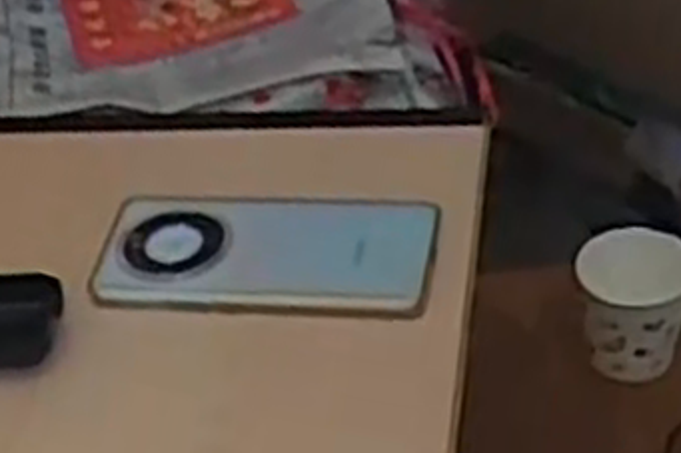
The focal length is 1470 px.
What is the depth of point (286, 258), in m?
0.735
